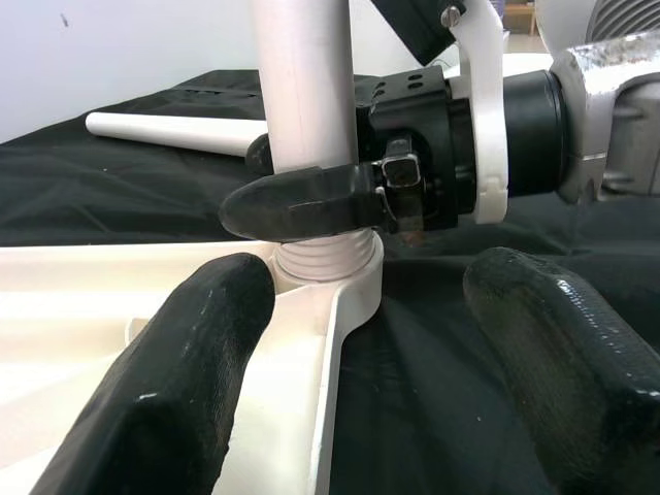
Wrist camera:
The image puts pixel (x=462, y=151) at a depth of 14.0 cm.
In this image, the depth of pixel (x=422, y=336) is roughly 19.4 cm.
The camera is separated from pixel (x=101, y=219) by 31.1 cm.
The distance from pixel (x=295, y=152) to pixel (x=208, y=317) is 10.1 cm.
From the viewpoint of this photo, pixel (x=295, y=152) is 15.6 cm away.
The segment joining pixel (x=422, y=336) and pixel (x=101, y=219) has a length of 25.2 cm.
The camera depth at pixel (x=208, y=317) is 6.7 cm.
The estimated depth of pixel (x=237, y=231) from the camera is 15.6 cm.
